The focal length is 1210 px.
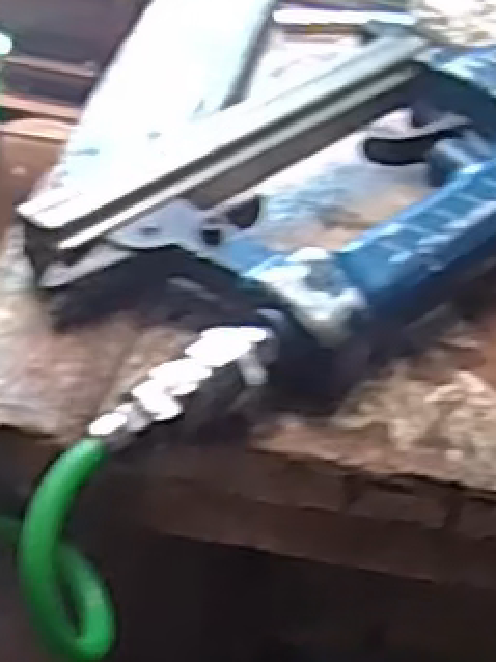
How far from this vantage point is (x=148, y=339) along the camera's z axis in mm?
375

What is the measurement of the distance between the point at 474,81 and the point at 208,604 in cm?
68.6

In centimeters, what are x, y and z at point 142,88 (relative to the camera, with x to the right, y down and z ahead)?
(-4.2, -9.7, 48.7)

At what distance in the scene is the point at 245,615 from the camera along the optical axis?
103.9cm

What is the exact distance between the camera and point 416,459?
1.132 feet

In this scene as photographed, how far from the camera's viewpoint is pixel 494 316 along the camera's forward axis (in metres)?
0.399

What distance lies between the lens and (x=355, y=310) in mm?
348

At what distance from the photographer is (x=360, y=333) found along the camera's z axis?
35.5cm

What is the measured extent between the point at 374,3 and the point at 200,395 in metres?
0.315

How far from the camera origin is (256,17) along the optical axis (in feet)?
1.820

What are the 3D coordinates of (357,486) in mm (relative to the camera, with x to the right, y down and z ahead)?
(32, 45, 348)

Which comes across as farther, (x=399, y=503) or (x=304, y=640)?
(x=304, y=640)

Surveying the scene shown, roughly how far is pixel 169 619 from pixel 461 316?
0.672 m

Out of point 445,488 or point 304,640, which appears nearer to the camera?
point 445,488

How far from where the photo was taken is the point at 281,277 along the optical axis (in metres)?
0.357

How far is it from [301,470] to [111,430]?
5.9 cm

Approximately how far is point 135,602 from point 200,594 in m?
0.058

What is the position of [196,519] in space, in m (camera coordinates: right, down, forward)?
(-0.017, 0.061, 0.396)

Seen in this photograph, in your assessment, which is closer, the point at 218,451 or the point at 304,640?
the point at 218,451

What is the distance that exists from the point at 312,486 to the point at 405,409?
37 mm

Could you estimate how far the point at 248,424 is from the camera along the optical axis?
35.0cm
